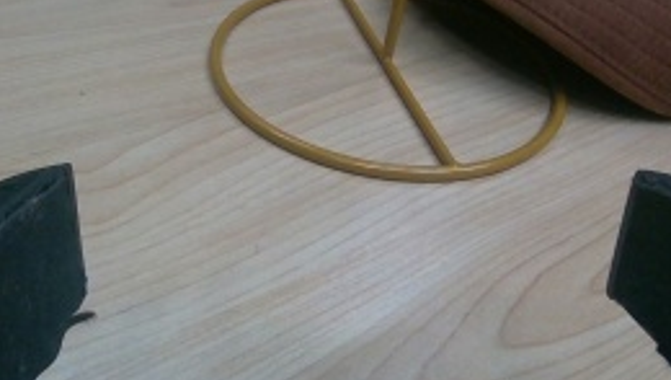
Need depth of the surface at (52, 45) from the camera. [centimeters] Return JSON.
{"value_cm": 24.3}
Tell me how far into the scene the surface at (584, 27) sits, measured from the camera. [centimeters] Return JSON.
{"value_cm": 23.6}
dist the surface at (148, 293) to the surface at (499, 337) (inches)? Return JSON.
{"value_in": 4.0}
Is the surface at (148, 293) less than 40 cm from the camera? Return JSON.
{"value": true}
